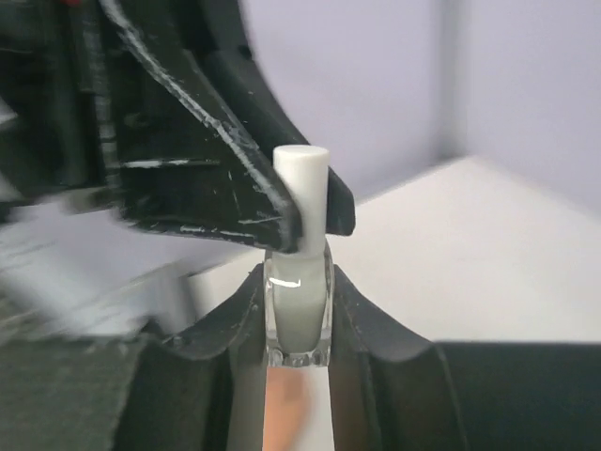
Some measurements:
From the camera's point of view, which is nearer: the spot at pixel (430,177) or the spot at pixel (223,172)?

The spot at pixel (223,172) is closer.

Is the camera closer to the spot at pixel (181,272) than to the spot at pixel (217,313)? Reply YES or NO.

NO

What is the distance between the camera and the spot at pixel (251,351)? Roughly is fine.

The depth is 9 cm.

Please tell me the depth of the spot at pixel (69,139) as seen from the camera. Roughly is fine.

It's 12 cm away.

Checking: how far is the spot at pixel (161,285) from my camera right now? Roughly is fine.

Looks like 75 cm.

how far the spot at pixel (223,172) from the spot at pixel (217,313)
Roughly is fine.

About 4 cm, straight-line.

